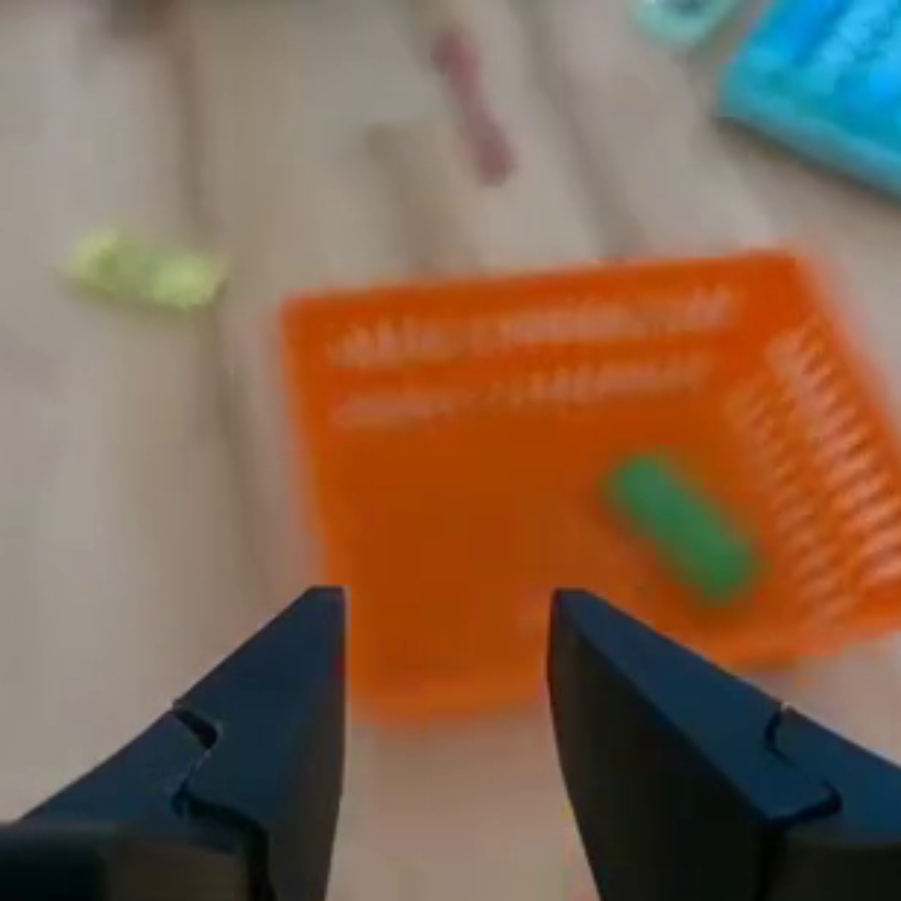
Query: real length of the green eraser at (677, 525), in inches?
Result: Around 2.0 in, longest side.
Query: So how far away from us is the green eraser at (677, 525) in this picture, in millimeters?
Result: 273 mm.
